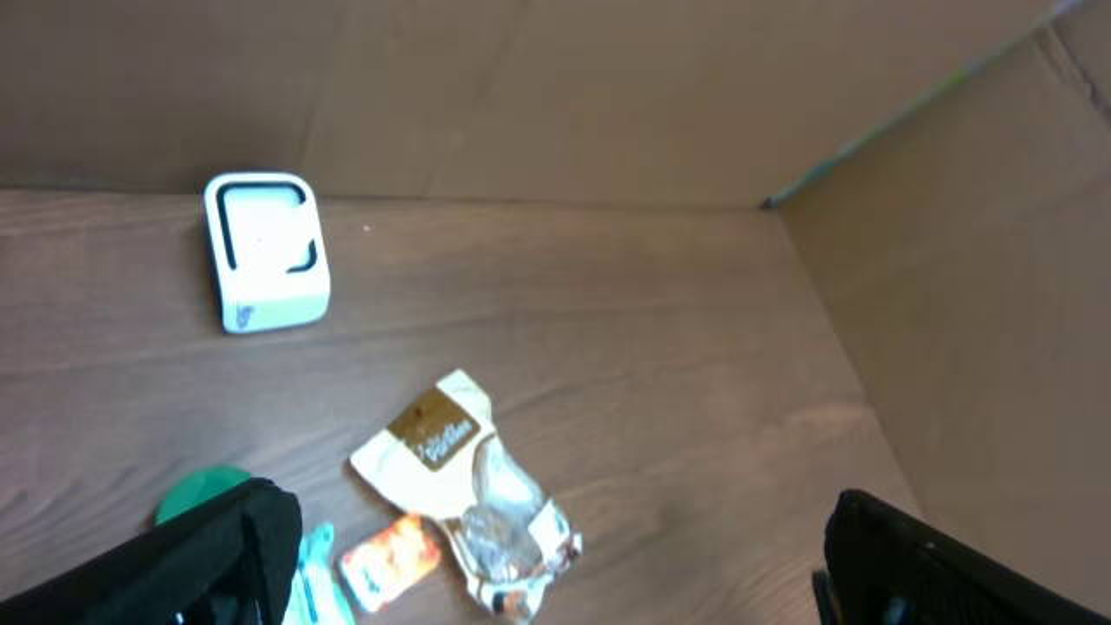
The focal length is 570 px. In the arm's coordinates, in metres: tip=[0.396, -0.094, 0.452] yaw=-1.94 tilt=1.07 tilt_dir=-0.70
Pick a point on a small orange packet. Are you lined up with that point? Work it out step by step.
Small orange packet: pixel (387, 563)
Where the gripper would land, going straight down: (252, 601)
Error right in the picture: about 0.094 m
Error up in the picture: about 0.032 m
Picture right, in the arm's axes = (cos(yaw), sin(yaw)) = (cos(-1.94), sin(-1.94)) = (-0.361, -0.933)
Picture up, in the arm's axes = (-sin(yaw), cos(yaw)) = (0.933, -0.361)
Move = error right * picture right + error up * picture up = 0.094 * (-0.361, -0.933) + 0.032 * (0.933, -0.361) = (-0.004, -0.099) m
Goal = tip + move = (0.396, -0.094) + (-0.004, -0.099) = (0.392, -0.193) m
Distance to move = sqrt((-0.004)^2 + (-0.099)^2) = 0.099 m
Lined up (within 0.02 m)? 0.099 >= 0.02, so no
